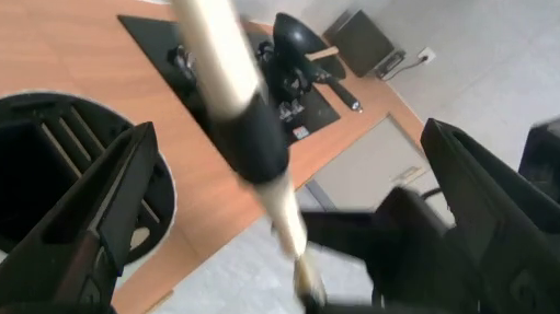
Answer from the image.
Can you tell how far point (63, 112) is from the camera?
24 cm
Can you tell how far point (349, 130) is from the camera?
132 cm
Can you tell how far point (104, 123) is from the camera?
26 cm
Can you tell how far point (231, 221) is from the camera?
61 cm
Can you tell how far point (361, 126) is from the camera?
142 cm
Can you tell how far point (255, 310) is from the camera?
162 cm
